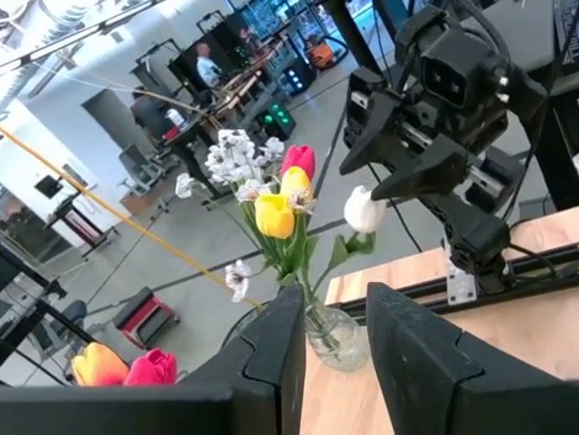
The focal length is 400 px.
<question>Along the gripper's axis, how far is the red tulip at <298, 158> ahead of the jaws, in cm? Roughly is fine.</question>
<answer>32 cm in the pointing direction.</answer>
